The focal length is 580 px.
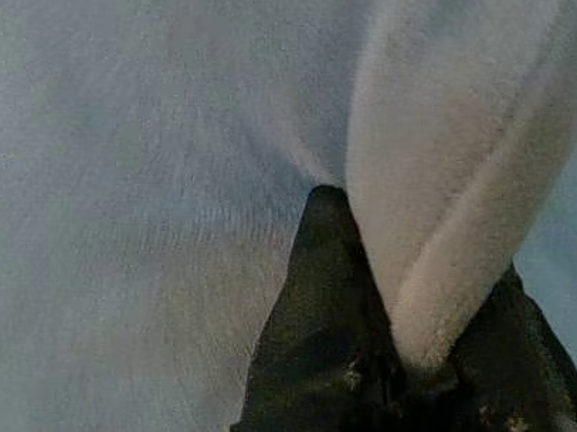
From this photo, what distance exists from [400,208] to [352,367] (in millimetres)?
19

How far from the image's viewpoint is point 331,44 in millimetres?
80

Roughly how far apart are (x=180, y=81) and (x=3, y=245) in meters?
0.04

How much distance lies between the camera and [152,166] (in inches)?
3.82

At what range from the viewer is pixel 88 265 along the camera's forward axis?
103 millimetres

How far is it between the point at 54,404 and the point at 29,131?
0.156 ft

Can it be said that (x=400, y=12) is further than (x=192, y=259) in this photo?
No

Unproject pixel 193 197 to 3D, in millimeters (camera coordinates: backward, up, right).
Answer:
(-97, 3, -16)

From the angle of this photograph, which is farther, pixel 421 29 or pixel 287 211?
pixel 287 211

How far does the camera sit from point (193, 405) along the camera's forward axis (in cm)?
10.1

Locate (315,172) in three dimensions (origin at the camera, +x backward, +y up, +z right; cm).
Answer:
(-8.9, 0.7, 0.4)

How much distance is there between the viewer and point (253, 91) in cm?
8.8

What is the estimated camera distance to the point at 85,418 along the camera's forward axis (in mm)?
106

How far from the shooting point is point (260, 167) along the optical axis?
0.09m

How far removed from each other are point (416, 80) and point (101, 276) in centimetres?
6.4

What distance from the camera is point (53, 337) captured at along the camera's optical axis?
0.349 feet

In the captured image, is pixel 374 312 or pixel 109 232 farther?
pixel 109 232

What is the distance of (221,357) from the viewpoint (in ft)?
0.33

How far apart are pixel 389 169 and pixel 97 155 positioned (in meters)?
0.05

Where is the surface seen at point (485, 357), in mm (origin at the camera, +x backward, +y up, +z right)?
(-60, -15, 21)
